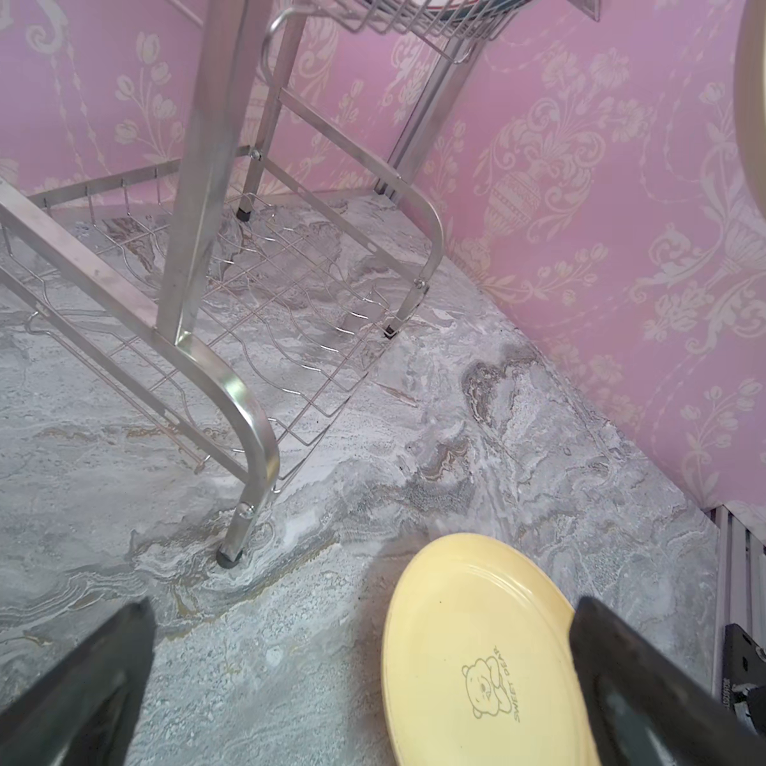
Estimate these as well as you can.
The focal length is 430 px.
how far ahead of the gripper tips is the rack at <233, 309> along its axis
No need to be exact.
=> approx. 14 inches
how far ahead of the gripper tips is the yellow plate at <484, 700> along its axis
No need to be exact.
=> approx. 5 inches
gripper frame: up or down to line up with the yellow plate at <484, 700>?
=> down
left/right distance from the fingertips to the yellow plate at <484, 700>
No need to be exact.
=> right by 4 inches
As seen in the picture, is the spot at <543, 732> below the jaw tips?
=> yes
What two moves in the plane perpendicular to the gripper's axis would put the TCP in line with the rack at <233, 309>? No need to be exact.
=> left by 5 inches / down by 2 inches
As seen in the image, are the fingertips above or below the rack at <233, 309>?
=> below
